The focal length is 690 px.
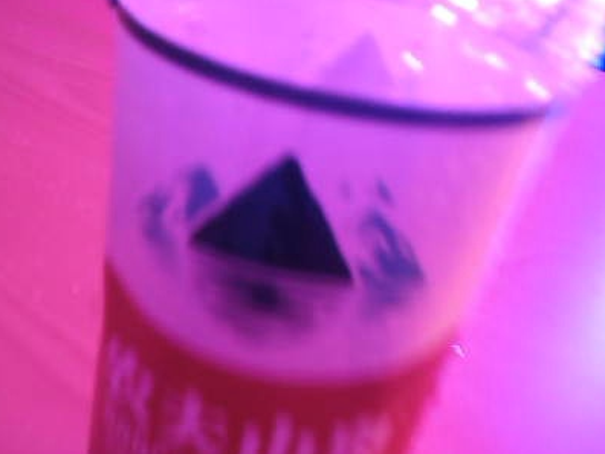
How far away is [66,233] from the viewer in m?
0.263

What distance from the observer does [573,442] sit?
22.1 cm

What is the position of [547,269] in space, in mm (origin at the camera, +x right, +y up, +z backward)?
(107, -19, -312)

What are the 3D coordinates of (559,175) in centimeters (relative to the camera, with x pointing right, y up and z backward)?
(14.7, 3.0, -41.1)

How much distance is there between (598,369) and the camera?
257 mm

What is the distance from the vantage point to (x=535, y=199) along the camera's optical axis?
37.5 cm

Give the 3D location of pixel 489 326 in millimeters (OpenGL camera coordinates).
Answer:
(70, -38, -266)

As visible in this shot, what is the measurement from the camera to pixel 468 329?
0.262 meters

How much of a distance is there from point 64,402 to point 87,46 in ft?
1.018

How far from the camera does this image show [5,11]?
0.471 m

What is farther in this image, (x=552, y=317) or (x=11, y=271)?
(x=552, y=317)

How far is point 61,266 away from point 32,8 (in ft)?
1.030

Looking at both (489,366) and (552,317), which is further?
(552,317)

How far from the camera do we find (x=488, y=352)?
0.253 metres

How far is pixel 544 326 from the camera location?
27.3cm

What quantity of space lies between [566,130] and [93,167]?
12.55 inches

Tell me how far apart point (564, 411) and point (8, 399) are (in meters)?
0.174

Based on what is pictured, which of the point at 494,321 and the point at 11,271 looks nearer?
the point at 11,271

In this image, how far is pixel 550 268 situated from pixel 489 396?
0.102 meters

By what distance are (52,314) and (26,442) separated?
0.175 feet

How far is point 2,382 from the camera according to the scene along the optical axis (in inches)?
7.61
